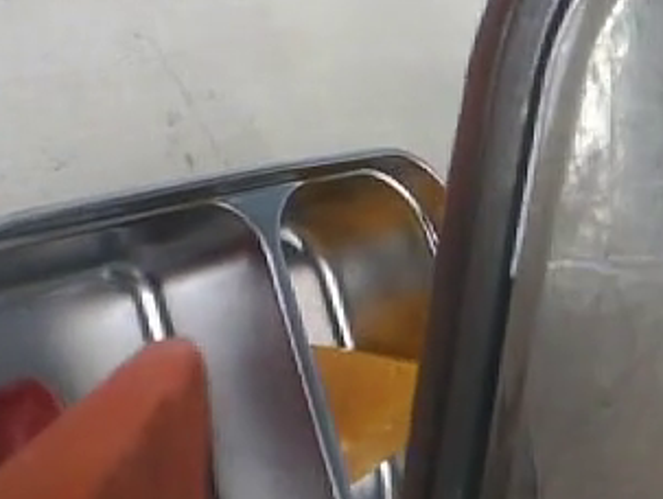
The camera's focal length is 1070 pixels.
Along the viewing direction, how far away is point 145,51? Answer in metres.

Estimated at 0.381 m.

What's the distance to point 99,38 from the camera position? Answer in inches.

14.5 in, roughly.

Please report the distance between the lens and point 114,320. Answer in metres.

Roughly 0.343 m.

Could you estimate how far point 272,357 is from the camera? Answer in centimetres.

Approximately 33.5 cm.

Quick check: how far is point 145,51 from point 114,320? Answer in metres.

I'd say 0.099 m.

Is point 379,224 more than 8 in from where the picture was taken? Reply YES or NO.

YES

